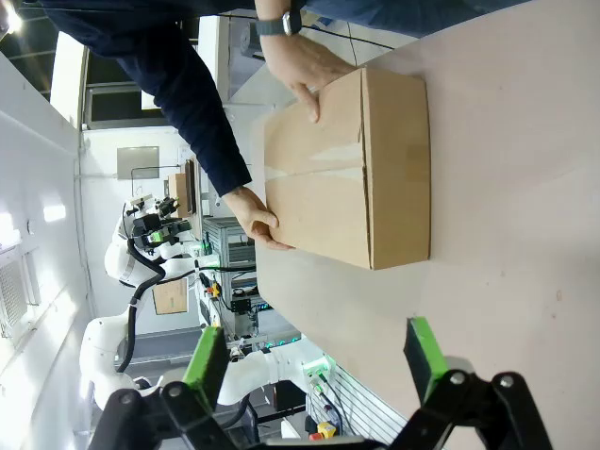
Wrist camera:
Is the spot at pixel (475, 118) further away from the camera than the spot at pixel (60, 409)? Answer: nope
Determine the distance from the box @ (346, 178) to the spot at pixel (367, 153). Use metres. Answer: 0.045
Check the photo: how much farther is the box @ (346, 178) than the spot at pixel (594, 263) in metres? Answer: 0.178
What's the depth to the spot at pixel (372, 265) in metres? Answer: 0.397
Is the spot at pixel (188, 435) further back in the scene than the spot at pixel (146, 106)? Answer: nope
